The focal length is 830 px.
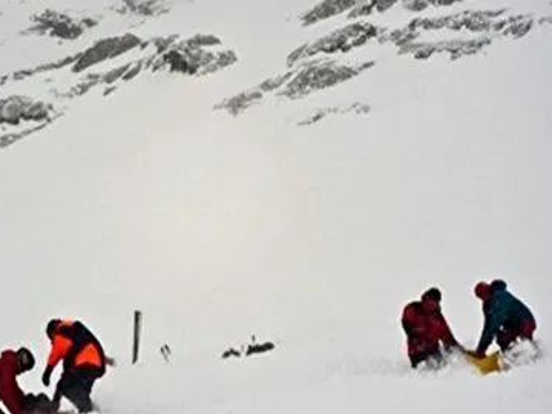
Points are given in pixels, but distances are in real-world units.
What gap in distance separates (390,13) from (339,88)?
33.0 feet

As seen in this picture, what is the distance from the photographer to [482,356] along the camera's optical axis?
37.1 feet

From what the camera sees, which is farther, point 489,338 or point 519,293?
point 519,293

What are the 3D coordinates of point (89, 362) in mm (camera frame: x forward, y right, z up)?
(10229, -2320, -1940)

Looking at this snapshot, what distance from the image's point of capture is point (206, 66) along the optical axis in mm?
54937

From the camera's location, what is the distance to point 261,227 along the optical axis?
1181 inches

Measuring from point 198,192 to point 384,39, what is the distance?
56.2ft

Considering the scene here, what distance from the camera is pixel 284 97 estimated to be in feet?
146

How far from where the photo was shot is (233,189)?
34.6 m

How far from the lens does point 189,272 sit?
2746cm

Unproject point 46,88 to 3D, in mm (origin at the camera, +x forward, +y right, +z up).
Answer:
(58058, -16270, 8443)

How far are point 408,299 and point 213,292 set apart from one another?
672 centimetres

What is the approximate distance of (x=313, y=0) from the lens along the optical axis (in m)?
60.4

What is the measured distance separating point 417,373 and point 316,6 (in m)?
48.8

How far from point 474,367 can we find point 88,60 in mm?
55007

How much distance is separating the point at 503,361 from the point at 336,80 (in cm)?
3349

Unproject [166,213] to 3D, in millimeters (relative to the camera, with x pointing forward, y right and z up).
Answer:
(33624, -4466, -282)

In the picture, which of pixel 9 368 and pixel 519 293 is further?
pixel 519 293

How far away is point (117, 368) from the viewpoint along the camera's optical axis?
16634 mm

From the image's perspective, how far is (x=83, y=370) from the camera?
33.6ft
